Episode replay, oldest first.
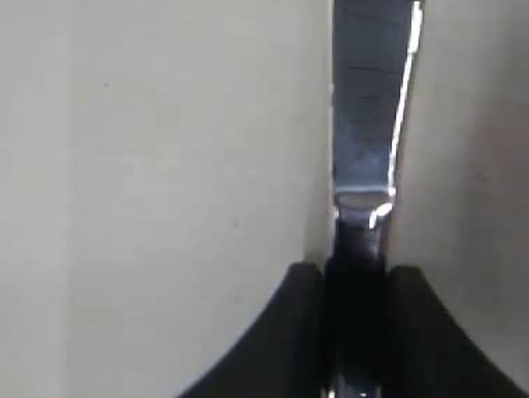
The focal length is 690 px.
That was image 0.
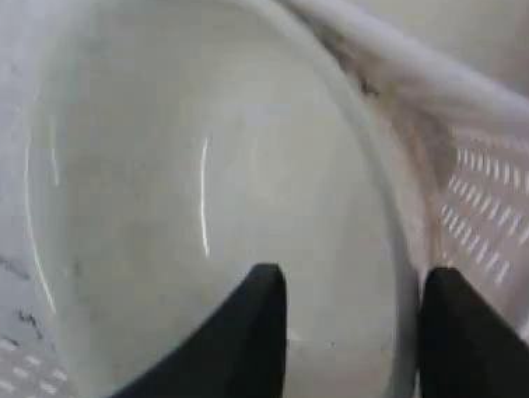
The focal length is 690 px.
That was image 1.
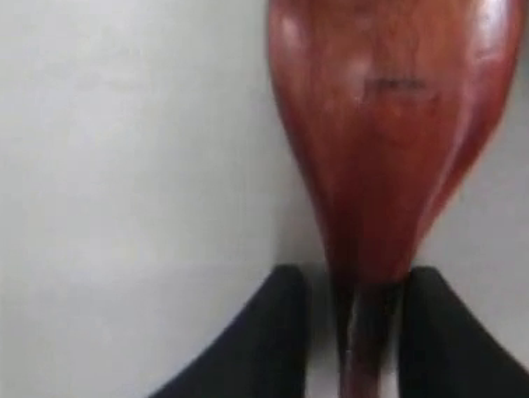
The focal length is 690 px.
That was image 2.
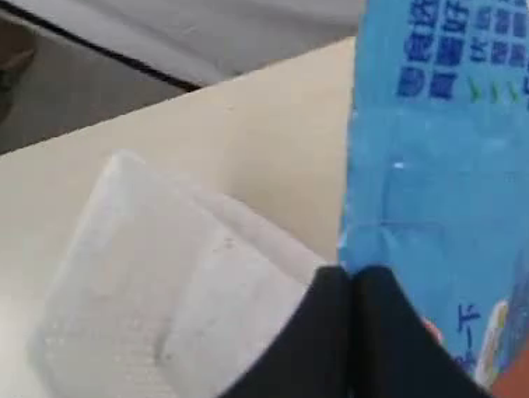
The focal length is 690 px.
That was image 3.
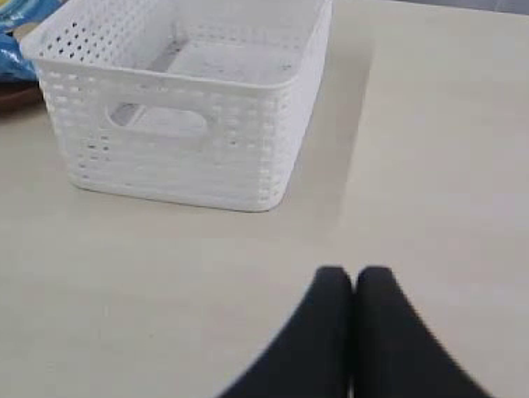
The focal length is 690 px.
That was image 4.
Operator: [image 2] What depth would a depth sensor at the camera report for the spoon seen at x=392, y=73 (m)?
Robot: 0.090 m.
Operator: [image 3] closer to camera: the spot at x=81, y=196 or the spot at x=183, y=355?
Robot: The spot at x=183, y=355.
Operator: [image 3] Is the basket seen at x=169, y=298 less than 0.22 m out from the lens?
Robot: No.
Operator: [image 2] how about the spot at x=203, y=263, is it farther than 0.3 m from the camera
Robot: No.
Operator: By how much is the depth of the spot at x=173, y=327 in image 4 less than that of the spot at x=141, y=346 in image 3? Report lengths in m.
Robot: 0.160 m.
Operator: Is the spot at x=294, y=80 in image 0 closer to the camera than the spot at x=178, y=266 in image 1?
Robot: Yes.
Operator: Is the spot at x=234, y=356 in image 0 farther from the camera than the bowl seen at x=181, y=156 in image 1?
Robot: No.
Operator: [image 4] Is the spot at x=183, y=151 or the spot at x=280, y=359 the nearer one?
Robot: The spot at x=280, y=359.
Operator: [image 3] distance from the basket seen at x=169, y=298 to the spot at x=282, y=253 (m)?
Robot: 0.109 m.
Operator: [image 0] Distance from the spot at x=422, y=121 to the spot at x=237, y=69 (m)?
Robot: 0.035 m.
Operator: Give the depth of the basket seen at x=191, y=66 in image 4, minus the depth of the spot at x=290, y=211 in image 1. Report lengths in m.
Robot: 0.348 m.
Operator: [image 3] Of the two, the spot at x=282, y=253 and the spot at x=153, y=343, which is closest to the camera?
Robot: The spot at x=282, y=253.
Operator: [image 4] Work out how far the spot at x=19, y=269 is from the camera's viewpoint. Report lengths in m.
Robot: 0.373 m.
